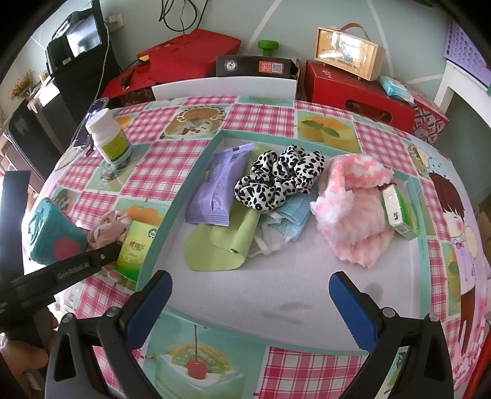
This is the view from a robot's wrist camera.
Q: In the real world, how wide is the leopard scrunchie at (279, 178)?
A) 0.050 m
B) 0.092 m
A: A
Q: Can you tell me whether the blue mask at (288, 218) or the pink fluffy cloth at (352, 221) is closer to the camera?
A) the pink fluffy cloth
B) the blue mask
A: A
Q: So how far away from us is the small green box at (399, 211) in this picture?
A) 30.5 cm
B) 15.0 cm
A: B
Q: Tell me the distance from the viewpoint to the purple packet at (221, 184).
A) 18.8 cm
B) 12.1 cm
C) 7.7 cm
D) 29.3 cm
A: A
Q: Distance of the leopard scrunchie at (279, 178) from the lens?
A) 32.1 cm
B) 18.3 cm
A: B
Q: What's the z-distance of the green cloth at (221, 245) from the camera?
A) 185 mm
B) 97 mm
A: A
